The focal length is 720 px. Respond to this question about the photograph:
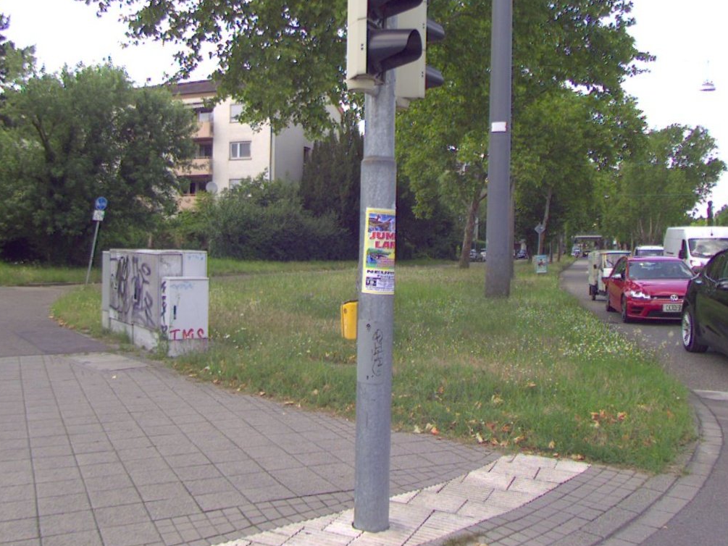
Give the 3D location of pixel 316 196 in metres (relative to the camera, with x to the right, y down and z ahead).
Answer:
(-3.48, -5.24, 50.89)

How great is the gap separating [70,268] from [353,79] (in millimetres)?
26708

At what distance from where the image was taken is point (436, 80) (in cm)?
418

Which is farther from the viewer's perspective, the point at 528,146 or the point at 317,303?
the point at 528,146

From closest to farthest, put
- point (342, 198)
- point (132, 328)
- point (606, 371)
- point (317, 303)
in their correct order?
point (606, 371)
point (132, 328)
point (317, 303)
point (342, 198)

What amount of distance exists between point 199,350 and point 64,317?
197 inches

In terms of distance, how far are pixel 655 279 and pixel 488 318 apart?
817cm

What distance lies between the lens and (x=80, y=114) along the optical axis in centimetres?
3029

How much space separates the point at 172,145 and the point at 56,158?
526 centimetres

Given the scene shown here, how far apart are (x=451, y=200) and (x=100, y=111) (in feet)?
63.0

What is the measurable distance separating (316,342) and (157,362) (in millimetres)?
2116

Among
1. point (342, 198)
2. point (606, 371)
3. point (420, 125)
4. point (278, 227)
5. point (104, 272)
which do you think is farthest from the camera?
point (342, 198)

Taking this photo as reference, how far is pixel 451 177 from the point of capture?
130 feet

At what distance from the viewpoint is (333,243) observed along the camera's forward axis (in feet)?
161

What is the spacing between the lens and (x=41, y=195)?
27179mm

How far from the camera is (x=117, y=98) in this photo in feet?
103

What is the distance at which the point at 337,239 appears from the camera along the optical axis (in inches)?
1941

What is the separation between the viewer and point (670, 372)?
916cm

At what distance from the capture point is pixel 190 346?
31.8 feet

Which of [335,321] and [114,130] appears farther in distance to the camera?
[114,130]

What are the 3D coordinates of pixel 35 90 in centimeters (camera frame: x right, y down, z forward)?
(-1170, -624, 2451)

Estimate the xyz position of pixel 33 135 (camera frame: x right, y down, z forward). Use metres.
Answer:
(-12.60, -5.06, 26.28)

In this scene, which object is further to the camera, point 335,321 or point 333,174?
point 333,174
